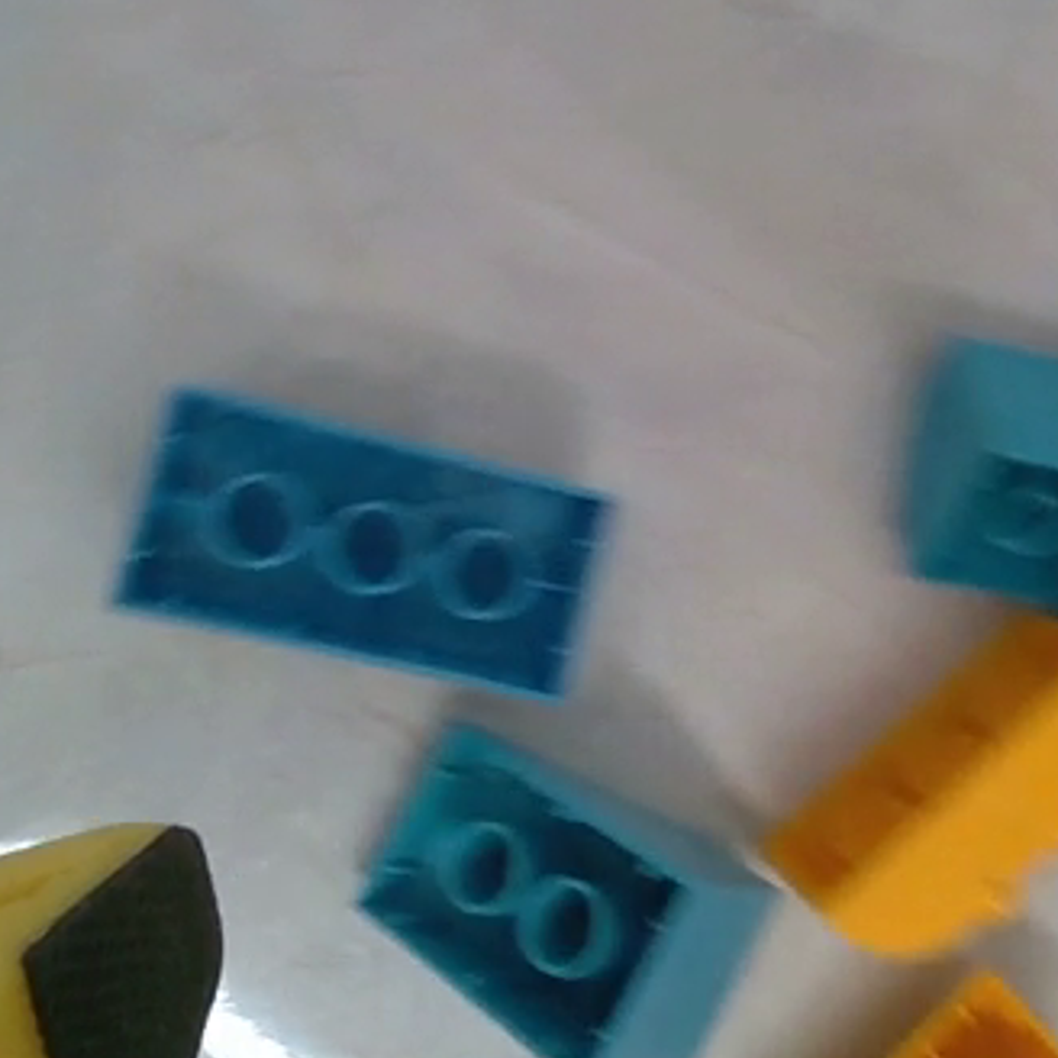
[request] Does the blue lego located at (301, 530) measure wider than 15 millimetres across? Write 1 for yes and 0 for no.
[reply] 1
[request] Give me the longest visible dimension of the blue lego located at (301, 530).
[reply] 62 millimetres.
[request] farther from camera: the blue brick located at (1037, 488) or the blue lego located at (301, 530)?
[reply] The blue brick.
